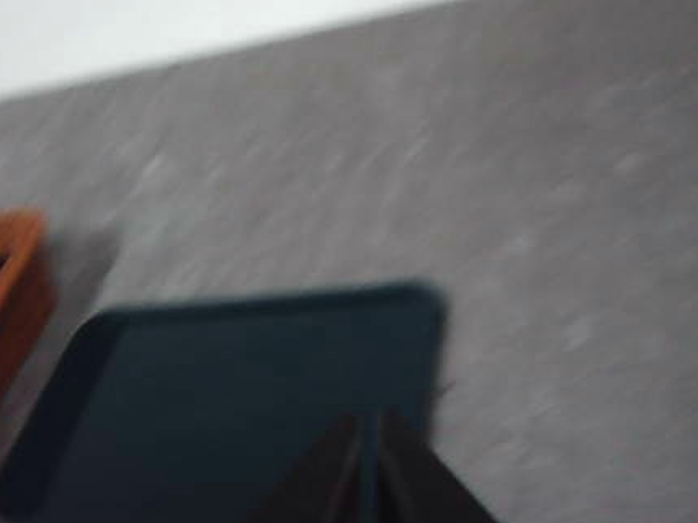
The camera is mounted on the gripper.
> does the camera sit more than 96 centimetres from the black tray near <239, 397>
no
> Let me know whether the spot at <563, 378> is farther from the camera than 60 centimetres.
no
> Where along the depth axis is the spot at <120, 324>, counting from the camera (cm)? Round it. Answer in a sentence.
The range from the camera to the spot at <120, 324> is 52 centimetres.
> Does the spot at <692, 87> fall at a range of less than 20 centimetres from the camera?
no
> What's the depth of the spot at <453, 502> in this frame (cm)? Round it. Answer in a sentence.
Measured from the camera, the spot at <453, 502> is 9 centimetres away.
